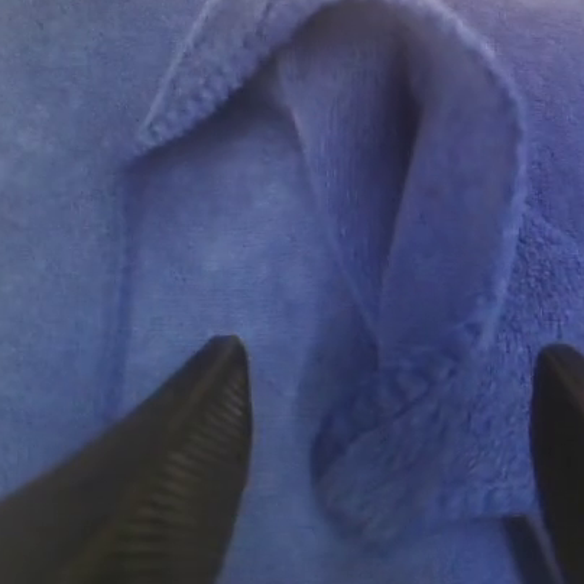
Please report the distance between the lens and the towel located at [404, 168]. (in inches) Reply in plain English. The towel sits about 6.8 inches away.
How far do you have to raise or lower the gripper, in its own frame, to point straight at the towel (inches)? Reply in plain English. Moving 0.8 inches up aligns it.
